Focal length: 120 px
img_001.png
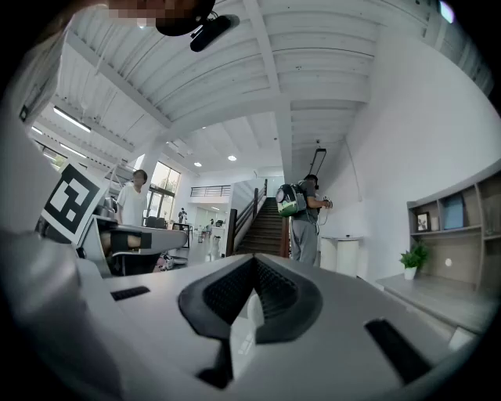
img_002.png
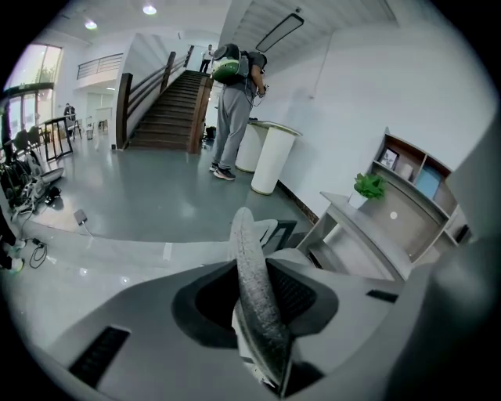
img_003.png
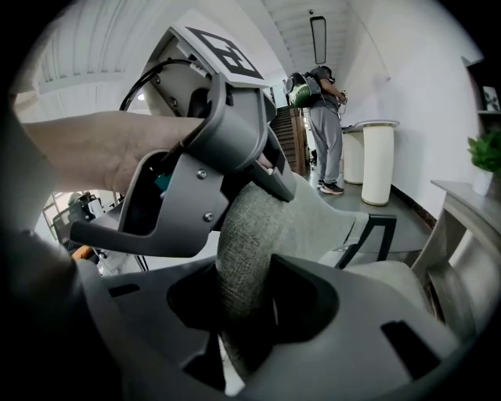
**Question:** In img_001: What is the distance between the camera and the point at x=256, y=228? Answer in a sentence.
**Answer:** The point at x=256, y=228 lies at roughly 3.92 metres from the camera.

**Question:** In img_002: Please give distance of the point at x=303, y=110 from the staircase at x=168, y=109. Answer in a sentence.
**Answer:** The distance from the point at x=303, y=110 to the staircase at x=168, y=109 is 2.85 metres.

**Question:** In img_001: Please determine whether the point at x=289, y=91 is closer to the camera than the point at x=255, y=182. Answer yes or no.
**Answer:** yes

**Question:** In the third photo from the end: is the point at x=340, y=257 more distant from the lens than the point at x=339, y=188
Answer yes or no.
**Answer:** no

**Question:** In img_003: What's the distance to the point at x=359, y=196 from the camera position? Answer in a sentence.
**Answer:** The camera is separated from the point at x=359, y=196 by 1.01 metres.

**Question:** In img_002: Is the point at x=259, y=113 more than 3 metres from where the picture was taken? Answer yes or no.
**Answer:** no

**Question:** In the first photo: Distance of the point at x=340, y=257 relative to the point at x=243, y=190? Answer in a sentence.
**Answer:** The actual distance between the point at x=243, y=190 and the point at x=340, y=257 is close to 3.22 metres.

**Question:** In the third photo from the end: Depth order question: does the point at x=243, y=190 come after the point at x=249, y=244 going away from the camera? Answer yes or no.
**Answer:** yes

